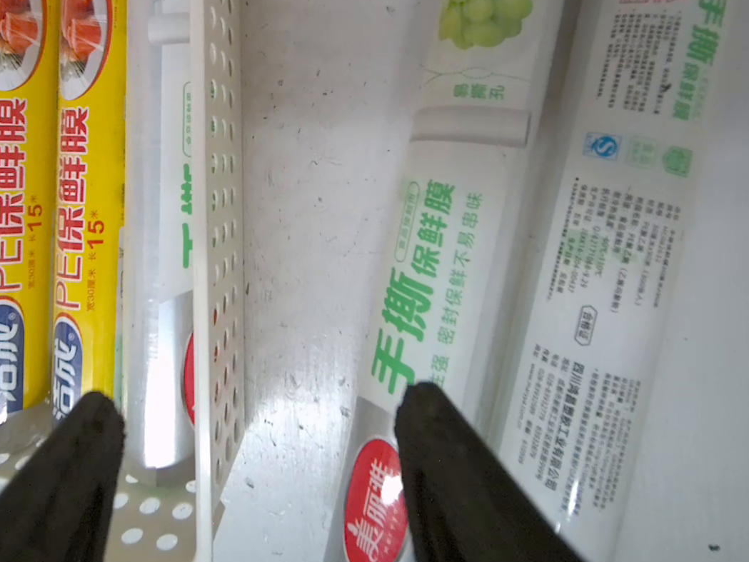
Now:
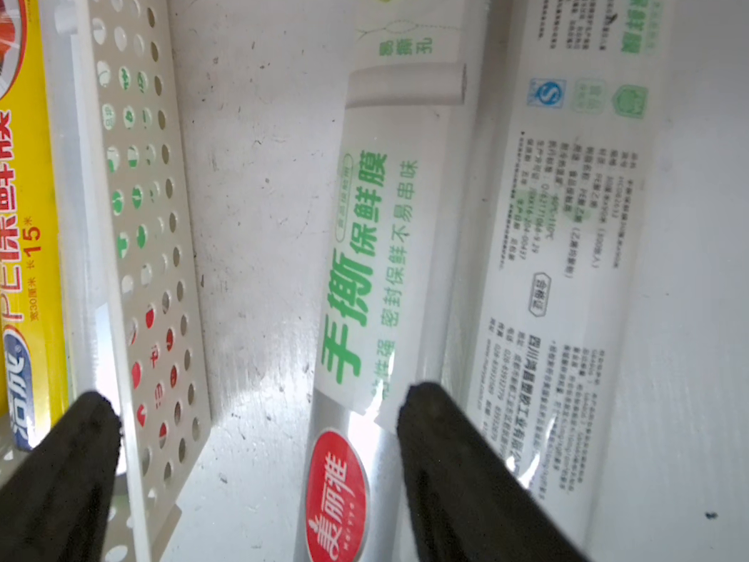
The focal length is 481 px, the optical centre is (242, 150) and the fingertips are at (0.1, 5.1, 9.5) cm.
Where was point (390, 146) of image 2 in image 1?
[458, 178]
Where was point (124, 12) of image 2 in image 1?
[216, 30]
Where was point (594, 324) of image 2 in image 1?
[634, 356]
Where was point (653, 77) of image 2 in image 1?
[698, 141]
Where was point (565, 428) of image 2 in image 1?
[601, 449]
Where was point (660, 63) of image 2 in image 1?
[705, 129]
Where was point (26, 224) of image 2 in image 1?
[91, 217]
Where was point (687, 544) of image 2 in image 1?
out of view
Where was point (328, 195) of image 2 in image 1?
[379, 218]
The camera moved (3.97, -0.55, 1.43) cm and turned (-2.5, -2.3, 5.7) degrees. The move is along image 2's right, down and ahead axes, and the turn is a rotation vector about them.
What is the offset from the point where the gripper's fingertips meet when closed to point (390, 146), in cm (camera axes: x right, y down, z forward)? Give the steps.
In image 1: (458, 178)
Lens distortion: small
Corrected for the turn = (458, 178) rotated by (2.5, 2.3, -5.7) degrees = (482, 134)
Parallax in x = 482 − 390 = 92 px
Pixels from centre = 482 − 242 = 240 px
Depth = (focal length × move right − pixels from centre × move ahead) ÷ parallax = (481 × 3.97 − 240 × 1.43) ÷ 92 = (1909.57 − 343.2) ÷ 92 = 1566.37 ÷ 92 = 17.0 cm
Right of the camera = (x − centre x) × depth ÷ focal length = (390 − 242) × 17.0 ÷ 481 = 5.2 cm
Down from the camera = (y − centre y) × depth ÷ focal length = (146 − 150) × 17.0 ÷ 481 = -0.1 cm
From the fingertips = (right, down, depth) − fingertips = (5.2, -0.1, 17.0) − (0.1, 5.1, 9.5) = (5.1, -5.2, 7.5) cm
Is that point where the fingertips would close? no
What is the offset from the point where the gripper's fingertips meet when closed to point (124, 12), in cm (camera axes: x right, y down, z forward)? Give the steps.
In image 1: (216, 30)
Lens distortion: small
Corrected for the turn = (216, 30) rotated by (2.5, 2.3, -5.7) degrees = (222, 10)
Parallax in x = 222 − 124 = 98 px
Pixels from centre = 222 − 242 = -20 px
Depth = (focal length × move right − pixels from centre × move ahead) ÷ parallax = (481 × 3.97 − (-20) × 1.43) ÷ 98 = (1909.57 − (-28.6)) ÷ 98 = 1938.17 ÷ 98 = 19.8 cm
Right of the camera ≈ -4.9 cm
Down from the camera ≈ -5.3 cm
From the fingertips = (right, down, depth) − fingertips = (-4.9, -5.3, 19.8) − (0.1, 5.1, 9.5) = (-5.0, -10.4, 10.3) cm
Is that point where the fingertips would close? no
